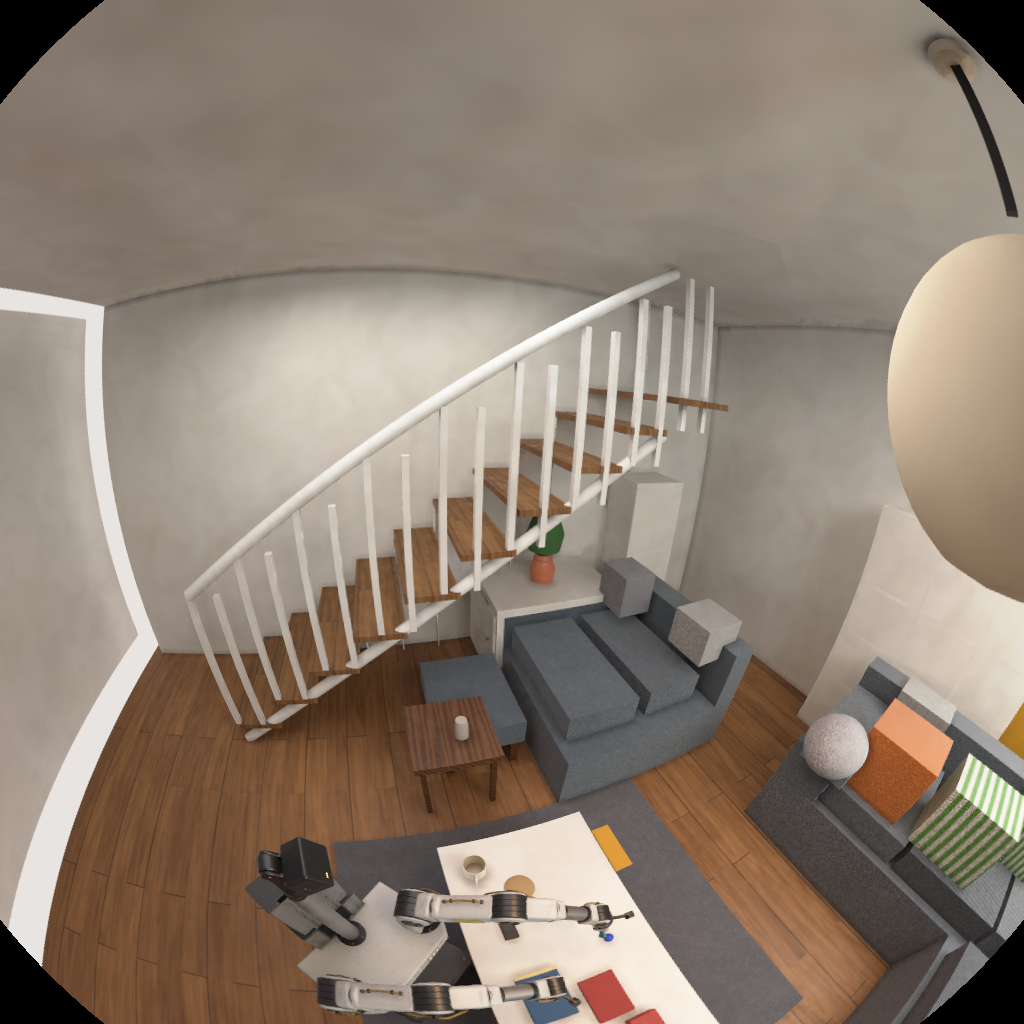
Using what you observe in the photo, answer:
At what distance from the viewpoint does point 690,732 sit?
200.5 cm

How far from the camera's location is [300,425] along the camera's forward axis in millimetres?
2373

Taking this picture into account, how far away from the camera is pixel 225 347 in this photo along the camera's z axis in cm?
200.8

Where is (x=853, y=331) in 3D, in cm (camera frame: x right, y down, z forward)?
(250.2, -132.2, 190.2)

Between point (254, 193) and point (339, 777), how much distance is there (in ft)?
9.620

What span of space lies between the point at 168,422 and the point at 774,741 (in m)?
4.886

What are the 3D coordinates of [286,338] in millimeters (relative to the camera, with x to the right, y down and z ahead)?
(-1499, -1153, 2151)

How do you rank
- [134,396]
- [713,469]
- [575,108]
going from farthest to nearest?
[713,469]
[134,396]
[575,108]

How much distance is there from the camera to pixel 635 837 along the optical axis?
152.9cm

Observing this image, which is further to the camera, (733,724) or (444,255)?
(733,724)

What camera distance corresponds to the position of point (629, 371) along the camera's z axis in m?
3.053

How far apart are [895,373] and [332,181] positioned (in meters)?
1.705

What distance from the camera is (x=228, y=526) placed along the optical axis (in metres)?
2.380

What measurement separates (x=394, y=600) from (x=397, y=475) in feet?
2.971

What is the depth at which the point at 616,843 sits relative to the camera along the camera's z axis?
1199 millimetres

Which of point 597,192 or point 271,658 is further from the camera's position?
point 271,658

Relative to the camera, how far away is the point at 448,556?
304.6cm

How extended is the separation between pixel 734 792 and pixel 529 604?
6.197 feet

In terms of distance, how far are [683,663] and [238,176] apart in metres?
3.229

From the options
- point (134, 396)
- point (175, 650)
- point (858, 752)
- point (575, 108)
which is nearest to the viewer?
point (575, 108)

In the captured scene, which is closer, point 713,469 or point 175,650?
point 175,650

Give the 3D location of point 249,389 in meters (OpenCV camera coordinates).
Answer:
(-1.771, -0.827, 2.166)

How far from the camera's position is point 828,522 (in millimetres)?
2351
